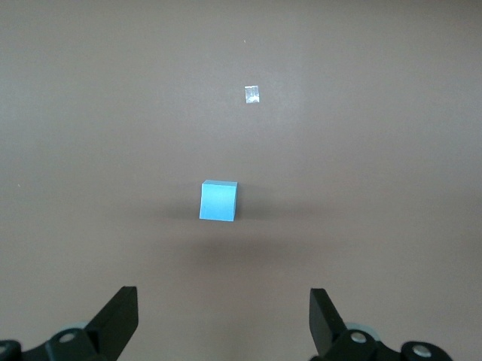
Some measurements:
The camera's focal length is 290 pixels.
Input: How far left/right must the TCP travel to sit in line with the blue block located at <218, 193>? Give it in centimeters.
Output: left: 3.2
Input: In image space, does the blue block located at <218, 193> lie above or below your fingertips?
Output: above
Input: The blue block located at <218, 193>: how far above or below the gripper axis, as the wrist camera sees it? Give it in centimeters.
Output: up: 1.7
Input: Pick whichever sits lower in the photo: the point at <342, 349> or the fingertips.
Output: the point at <342, 349>
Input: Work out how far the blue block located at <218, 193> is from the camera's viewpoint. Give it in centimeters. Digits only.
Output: 49.2
